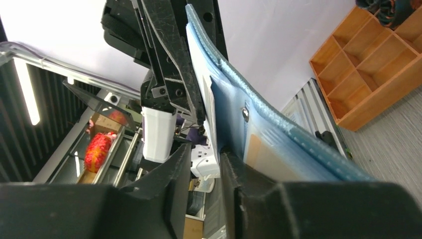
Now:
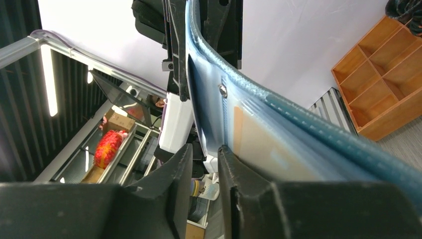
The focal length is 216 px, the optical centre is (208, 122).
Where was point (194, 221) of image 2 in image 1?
[192, 214]
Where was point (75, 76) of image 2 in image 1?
[55, 83]
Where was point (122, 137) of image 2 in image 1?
[111, 139]
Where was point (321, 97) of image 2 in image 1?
[302, 88]
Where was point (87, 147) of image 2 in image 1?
[76, 153]
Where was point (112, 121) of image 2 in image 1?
[99, 123]
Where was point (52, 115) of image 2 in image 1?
[34, 124]
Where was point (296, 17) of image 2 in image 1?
[270, 11]
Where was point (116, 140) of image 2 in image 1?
[105, 142]
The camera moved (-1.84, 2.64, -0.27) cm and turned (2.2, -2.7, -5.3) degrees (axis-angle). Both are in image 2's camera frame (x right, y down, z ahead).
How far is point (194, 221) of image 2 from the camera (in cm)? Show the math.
Match in image 1: (192, 214)
Lens distortion: small
Corrected for the turn = (192, 214) rotated by (-2.2, 2.7, 5.3) degrees = (193, 222)
Disparity in x = 193 - 194 = -1 px, too small to triangulate
Depth ~ 366.7 cm
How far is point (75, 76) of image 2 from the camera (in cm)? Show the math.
Match in image 1: (55, 83)
Lens distortion: small
Corrected for the turn = (55, 83) rotated by (-2.2, 2.7, 5.3) degrees = (74, 80)
Disparity in y = 80 - 76 = 4 px, too small to triangulate
Depth ~ 335.8 cm
